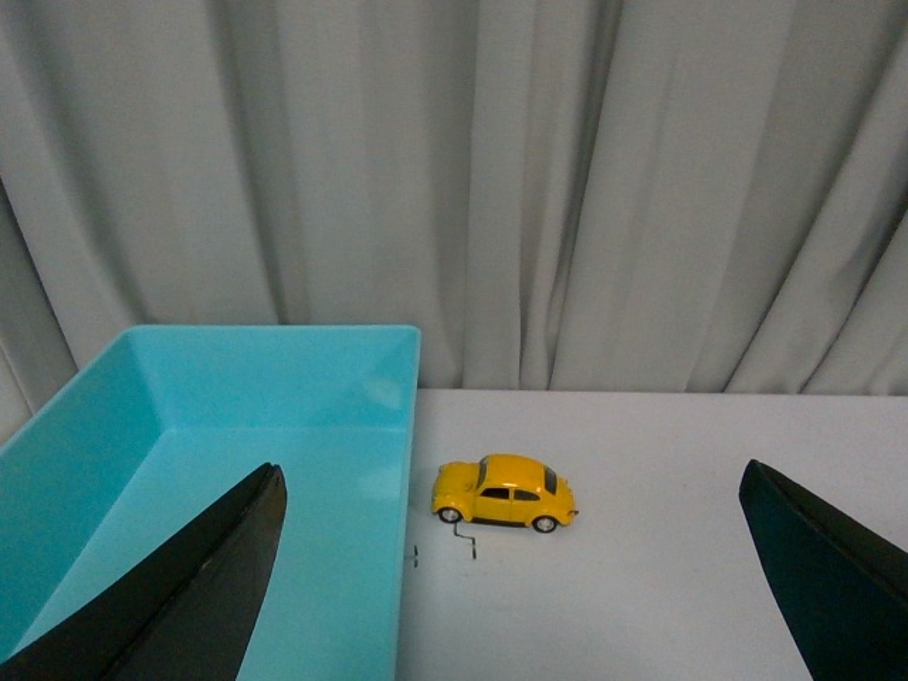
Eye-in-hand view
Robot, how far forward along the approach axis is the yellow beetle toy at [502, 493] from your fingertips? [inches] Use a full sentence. In the pointing direction, the distance still to close between the jaws and the yellow beetle toy at [502, 493] is 8.4 inches.
